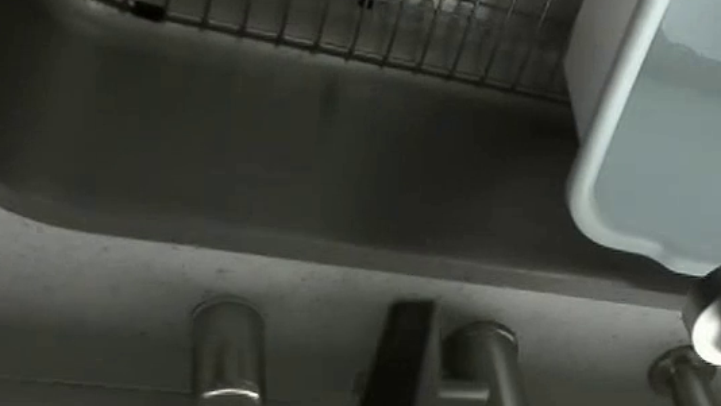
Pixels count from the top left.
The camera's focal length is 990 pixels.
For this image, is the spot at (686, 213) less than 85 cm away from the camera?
yes
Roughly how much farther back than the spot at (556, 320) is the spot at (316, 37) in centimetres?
10.5 cm
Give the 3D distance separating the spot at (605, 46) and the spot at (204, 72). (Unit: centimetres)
28.2 cm
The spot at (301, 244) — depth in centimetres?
61.7 cm
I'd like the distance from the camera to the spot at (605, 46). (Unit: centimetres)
64.8 cm
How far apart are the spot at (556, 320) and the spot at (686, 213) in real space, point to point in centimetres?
12.5 cm
